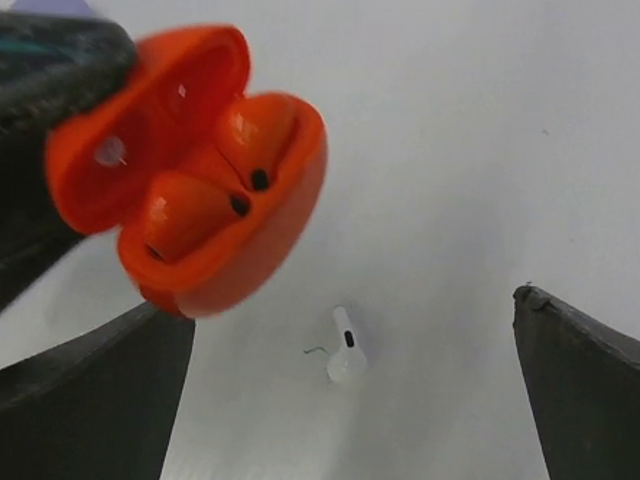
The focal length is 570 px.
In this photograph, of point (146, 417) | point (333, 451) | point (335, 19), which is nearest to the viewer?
point (146, 417)

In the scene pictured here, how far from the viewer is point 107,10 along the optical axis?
350 millimetres

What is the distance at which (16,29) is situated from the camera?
9.3 cm

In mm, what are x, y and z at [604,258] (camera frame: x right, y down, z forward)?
(127, 8, 242)

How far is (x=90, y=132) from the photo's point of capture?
0.292 ft

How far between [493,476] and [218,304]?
156 millimetres

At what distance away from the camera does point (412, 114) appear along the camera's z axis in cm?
28.8

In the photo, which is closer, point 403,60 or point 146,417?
point 146,417

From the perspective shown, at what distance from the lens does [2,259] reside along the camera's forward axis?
10.5cm

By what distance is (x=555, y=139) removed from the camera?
0.891 feet

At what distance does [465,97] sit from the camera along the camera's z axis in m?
0.29

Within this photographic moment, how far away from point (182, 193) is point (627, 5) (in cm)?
31.4

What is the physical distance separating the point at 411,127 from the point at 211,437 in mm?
172

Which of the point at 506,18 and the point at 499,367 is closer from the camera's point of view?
the point at 499,367

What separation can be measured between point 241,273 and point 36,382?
1.42 inches

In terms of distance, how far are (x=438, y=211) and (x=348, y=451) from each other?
11.4cm

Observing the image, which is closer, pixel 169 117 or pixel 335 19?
pixel 169 117

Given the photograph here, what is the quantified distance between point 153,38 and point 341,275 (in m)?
0.17

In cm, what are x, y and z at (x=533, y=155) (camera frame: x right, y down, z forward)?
(10.5, -4.2, 26.9)

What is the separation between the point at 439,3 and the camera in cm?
32.1

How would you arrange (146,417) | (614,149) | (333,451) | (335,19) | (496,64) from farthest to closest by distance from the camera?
(335,19), (496,64), (614,149), (333,451), (146,417)

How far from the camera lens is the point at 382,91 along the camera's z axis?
29.7cm

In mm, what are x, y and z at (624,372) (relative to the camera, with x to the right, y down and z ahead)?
(48, 21, 85)
